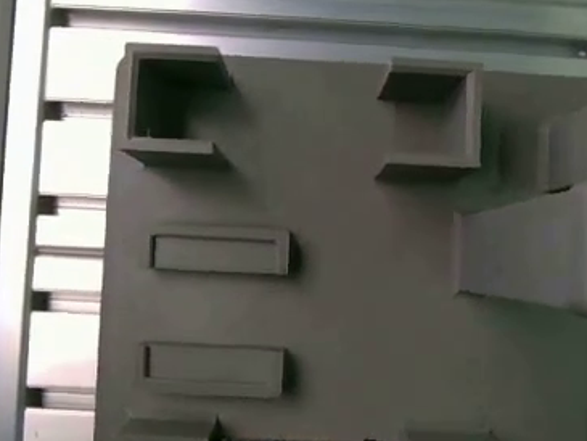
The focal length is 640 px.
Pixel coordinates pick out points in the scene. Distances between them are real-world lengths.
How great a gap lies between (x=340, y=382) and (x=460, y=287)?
6.2cm

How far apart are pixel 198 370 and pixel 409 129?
128 mm

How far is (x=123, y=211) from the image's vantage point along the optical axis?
0.261 meters

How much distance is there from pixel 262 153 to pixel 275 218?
1.05 inches

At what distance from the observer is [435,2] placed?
271 millimetres

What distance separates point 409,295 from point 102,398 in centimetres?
13.1

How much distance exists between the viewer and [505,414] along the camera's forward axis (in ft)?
0.839

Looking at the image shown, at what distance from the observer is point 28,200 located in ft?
0.878

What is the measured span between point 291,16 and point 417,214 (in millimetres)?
99

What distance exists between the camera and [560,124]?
248 mm

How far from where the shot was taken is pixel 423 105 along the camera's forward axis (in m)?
0.259

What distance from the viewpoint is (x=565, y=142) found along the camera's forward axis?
0.242m

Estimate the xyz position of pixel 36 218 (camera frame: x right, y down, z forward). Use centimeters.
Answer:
(-10.8, -0.1, 26.9)

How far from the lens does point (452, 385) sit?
256mm

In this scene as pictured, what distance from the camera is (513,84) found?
26.3 centimetres

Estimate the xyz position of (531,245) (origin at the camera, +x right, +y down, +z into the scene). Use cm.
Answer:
(6.2, 0.6, 16.4)

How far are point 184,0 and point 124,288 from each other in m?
0.123

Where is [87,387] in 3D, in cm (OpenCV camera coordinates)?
(-8.5, 6.9, 26.3)
